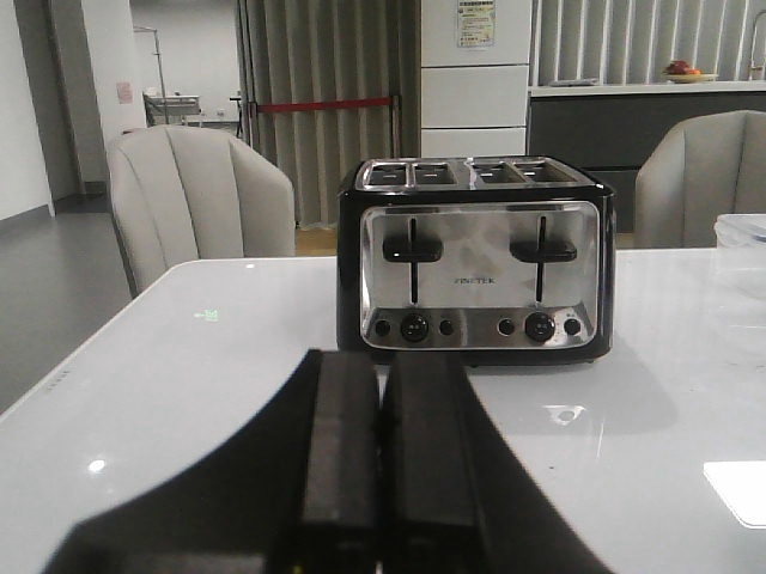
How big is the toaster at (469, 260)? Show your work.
Actual span ≈ 25.0 cm
Edge pixels: (338, 260), (613, 260)
Span in the image = 613 - 338 = 275 px
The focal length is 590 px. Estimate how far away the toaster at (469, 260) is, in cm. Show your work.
Depth = focal length * actual span / span in the image = 590 * 25.0 / 275 = 53.6 cm
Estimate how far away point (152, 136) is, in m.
1.515
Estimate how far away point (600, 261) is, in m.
0.529
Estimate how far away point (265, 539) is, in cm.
6.2
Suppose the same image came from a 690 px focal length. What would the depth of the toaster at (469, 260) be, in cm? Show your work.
Depth = focal length * actual span / span in the image = 690 * 25.0 / 275 = 62.7 cm
